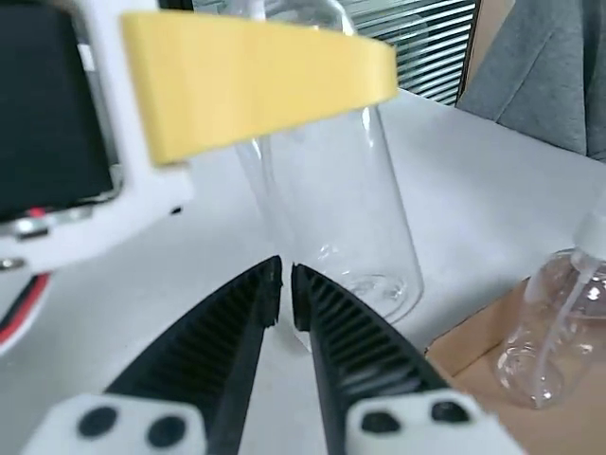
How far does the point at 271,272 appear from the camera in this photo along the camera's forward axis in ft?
0.431

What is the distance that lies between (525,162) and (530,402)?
304 mm

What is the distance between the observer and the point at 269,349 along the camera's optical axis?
290mm

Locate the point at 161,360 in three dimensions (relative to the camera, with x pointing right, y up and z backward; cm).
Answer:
(-3.2, -2.8, -9.2)

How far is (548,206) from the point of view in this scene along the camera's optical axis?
1.366ft

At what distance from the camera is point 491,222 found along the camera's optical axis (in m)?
0.398

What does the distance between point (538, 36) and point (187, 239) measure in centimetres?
37.8

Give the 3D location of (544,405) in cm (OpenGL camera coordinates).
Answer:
(13.8, -10.6, -25.5)

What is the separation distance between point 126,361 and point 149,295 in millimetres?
59

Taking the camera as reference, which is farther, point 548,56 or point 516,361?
point 548,56

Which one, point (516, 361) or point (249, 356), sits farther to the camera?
point (516, 361)

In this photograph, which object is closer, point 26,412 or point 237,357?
point 237,357

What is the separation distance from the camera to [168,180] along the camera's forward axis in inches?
3.21

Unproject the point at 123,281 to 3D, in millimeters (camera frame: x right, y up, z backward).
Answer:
(-149, -42, -338)

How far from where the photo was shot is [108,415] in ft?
0.242

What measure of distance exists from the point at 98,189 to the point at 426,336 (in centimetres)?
26.7

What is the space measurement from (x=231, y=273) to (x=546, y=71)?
36.0 centimetres

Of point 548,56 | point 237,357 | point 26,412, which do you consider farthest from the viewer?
point 548,56

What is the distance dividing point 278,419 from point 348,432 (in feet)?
0.642

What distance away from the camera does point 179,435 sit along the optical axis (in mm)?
74

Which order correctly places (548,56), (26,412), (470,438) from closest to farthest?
1. (470,438)
2. (26,412)
3. (548,56)

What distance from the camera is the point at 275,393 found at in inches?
10.44

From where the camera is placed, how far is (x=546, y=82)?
16.93 inches
